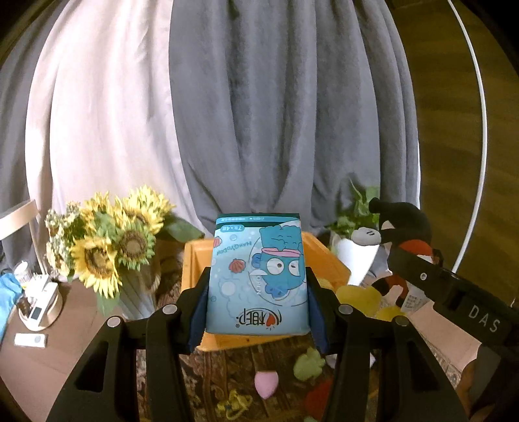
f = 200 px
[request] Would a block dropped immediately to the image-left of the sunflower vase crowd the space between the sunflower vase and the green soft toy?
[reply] no
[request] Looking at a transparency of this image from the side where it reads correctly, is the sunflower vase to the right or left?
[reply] left
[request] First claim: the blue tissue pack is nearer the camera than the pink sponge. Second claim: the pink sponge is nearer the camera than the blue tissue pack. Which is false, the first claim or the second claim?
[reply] the second claim
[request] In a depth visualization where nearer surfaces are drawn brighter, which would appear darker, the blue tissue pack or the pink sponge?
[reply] the pink sponge
